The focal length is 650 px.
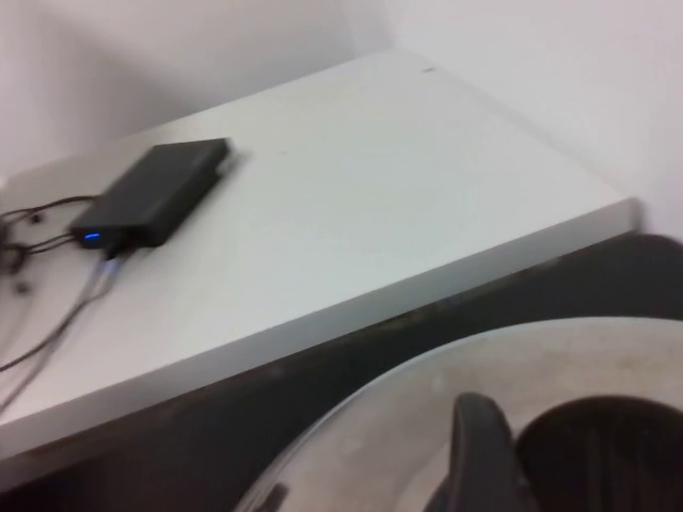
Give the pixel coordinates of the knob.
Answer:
(603,454)

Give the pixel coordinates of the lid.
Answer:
[428,400]

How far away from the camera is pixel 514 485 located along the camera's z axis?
0.280 feet

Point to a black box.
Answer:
[156,192]

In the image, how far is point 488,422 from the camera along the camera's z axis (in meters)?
0.10

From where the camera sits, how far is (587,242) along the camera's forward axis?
0.50 meters
